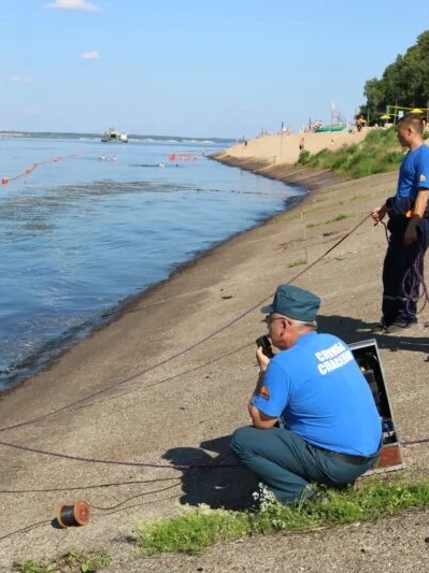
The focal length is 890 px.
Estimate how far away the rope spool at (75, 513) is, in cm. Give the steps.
Opposite edges: (56, 514), (90, 514)
Real size ~ 21.9 cm
Size in the image = 90 - 56 = 34 px
Distance from the camera = focal length * real size / size in the image = 890 * 21.9 / 34 = 573.3 cm
